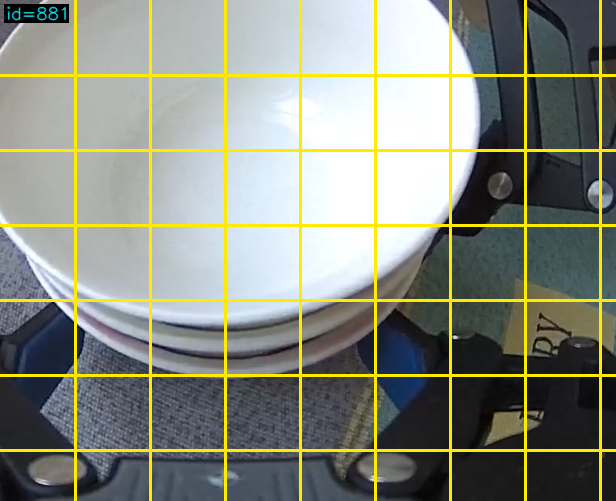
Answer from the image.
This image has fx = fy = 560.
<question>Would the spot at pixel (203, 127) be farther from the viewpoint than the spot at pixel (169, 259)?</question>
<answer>Yes.</answer>
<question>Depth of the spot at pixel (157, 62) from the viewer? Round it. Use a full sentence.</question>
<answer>The estimated depth of the spot at pixel (157, 62) from the camera is 6 inches.</answer>
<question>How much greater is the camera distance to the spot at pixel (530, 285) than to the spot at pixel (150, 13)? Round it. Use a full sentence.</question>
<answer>Measured from the camera, the spot at pixel (530, 285) sits behind the spot at pixel (150, 13) by 3 inches.</answer>
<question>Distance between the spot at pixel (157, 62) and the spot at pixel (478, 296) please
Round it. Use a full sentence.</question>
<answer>The distance separating the spot at pixel (157, 62) and the spot at pixel (478, 296) is roughly 6 inches.</answer>
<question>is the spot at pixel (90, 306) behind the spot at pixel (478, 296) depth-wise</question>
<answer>No.</answer>
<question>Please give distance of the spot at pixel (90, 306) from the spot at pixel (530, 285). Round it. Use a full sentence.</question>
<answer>The direct distance between the spot at pixel (90, 306) and the spot at pixel (530, 285) works out to 7 inches.</answer>
